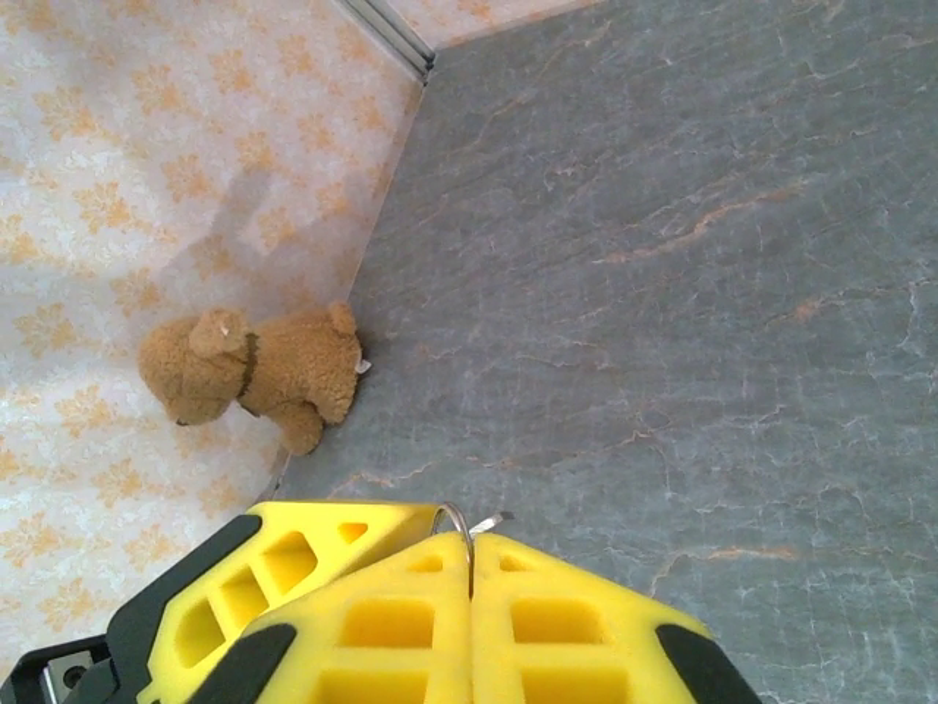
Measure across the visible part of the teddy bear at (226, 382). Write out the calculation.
Actual size ≈ 22.0 cm
Edge pixels: (146, 386), (359, 376)
Size in pixels = sqrt((359 - 146)^2 + (386 - 376)^2) = 213 px
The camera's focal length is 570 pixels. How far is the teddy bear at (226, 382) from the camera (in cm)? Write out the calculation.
Depth = focal length * actual size / size in pixels = 570 * 22.0 / 213 = 58.9 cm
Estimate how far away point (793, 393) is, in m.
0.393
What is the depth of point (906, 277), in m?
0.373
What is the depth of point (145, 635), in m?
0.125
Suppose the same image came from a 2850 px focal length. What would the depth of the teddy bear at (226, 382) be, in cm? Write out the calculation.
Depth = focal length * actual size / size in pixels = 2850 * 22.0 / 213 = 294.4 cm
